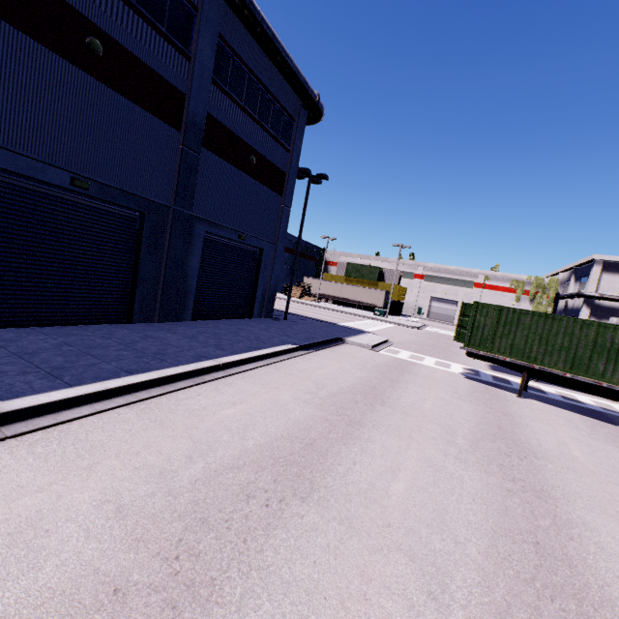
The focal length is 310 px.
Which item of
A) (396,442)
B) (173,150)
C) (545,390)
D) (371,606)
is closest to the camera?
(371,606)

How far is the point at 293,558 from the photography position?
3.55m

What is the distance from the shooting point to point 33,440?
475cm

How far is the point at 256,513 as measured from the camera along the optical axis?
13.5 feet

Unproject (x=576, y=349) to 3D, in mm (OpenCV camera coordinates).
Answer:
(10112, 1518, 11703)

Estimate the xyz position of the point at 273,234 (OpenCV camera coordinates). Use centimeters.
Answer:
(-232, -479, 1978)

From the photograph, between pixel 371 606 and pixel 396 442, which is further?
pixel 396 442

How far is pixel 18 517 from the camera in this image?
3434 mm

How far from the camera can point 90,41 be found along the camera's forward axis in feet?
30.4

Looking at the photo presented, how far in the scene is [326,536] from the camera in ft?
13.0

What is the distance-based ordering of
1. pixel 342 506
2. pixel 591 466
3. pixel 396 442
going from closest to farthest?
pixel 342 506, pixel 396 442, pixel 591 466

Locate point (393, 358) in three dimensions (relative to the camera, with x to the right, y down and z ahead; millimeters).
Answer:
(4409, 2574, 16312)

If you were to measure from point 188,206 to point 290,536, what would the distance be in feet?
42.8

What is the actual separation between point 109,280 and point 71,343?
149 inches

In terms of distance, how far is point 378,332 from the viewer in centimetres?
2653

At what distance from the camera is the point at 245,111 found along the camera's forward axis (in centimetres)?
1554

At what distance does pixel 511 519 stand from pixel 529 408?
8251mm

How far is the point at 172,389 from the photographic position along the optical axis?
7336mm

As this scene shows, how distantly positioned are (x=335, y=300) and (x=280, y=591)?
4988cm

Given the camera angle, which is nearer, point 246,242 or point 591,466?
point 591,466

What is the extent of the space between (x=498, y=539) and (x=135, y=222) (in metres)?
13.9

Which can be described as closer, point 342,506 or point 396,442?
point 342,506

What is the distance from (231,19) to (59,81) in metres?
8.75
